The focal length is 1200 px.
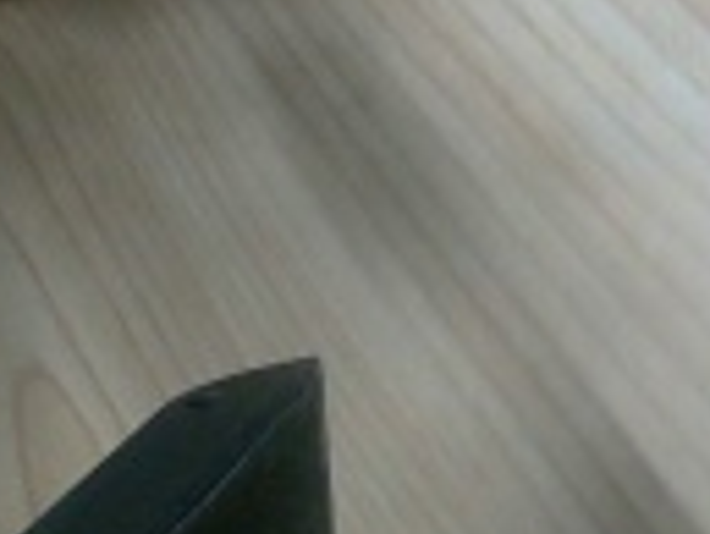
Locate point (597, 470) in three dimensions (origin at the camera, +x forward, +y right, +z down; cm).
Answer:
(13.6, 2.8, 2.4)

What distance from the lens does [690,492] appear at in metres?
0.130

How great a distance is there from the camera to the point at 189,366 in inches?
6.84

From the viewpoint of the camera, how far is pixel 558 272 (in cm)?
15.5

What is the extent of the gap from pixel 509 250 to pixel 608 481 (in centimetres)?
3.8

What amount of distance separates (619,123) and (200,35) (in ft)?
0.264

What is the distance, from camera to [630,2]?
0.577 feet

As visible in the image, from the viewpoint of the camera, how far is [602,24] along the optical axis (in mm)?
176

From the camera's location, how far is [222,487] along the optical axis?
7.5 centimetres

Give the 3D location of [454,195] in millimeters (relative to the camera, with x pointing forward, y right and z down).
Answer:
(170, 14, -10)

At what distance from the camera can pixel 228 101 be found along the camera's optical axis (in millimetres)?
202

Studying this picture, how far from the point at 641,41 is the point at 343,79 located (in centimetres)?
4.7

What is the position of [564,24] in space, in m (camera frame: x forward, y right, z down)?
(0.179, 0.031, -0.036)

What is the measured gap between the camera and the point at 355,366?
16.1 cm

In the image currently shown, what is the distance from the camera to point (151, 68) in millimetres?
214
